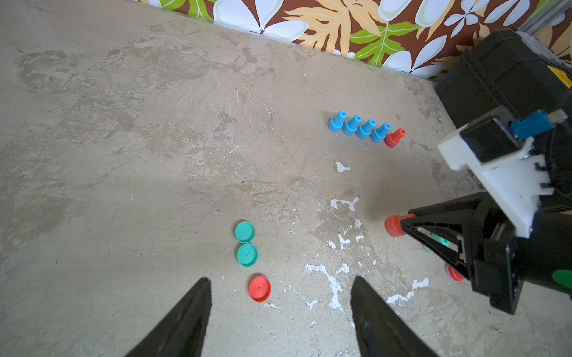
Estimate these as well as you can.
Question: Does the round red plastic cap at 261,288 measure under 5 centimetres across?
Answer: yes

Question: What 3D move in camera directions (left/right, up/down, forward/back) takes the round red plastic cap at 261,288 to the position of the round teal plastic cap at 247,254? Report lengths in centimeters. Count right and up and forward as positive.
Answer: [-1.9, +3.4, +1.1]

